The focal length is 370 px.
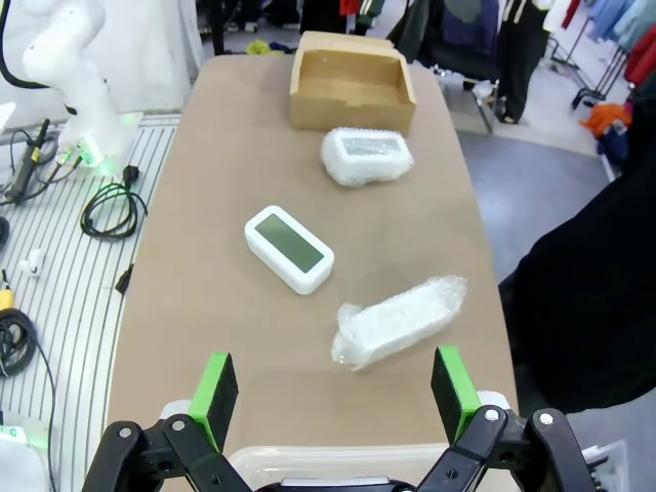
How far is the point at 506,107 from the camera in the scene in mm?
2260

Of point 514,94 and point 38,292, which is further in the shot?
point 514,94

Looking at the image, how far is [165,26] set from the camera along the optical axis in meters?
1.484

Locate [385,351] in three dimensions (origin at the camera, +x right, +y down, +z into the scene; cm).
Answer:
(7.4, 12.6, 46.8)

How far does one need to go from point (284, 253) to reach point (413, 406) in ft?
0.921

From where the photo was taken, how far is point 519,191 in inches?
78.83

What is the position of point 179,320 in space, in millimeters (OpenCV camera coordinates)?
(-217, 98, 510)

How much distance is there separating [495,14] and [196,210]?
2.292 meters

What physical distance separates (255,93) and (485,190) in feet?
5.154

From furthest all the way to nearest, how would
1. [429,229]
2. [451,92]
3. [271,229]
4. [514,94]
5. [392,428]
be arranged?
[451,92]
[514,94]
[429,229]
[271,229]
[392,428]

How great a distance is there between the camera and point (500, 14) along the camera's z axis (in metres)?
1.906

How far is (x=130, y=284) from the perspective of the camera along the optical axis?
1.739 feet

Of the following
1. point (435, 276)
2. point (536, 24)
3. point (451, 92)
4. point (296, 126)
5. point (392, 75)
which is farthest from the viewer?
point (451, 92)

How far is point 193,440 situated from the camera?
0.283 feet

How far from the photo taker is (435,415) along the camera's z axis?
46.9 centimetres

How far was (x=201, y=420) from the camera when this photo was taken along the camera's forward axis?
0.098 metres

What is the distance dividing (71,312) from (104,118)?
458 millimetres

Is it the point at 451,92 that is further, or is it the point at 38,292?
the point at 451,92

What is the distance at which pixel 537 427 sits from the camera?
8.3 centimetres

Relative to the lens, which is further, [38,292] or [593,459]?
[593,459]

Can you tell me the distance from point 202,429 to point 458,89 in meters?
2.828

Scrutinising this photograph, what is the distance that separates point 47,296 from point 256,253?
504mm

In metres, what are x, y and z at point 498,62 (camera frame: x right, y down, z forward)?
(1.123, -1.264, 2.070)
